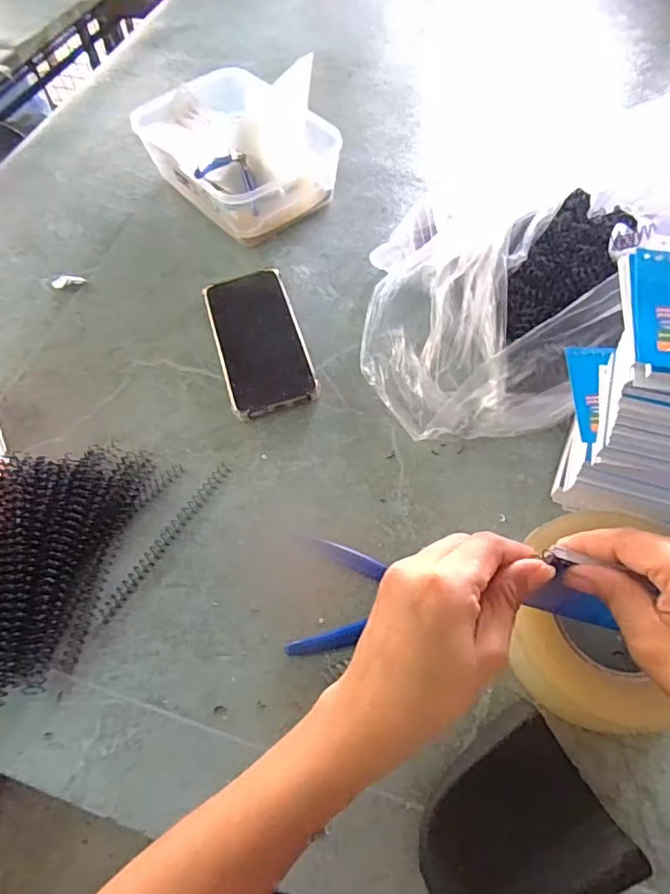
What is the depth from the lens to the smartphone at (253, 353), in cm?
53.0
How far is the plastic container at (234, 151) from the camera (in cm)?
63.5
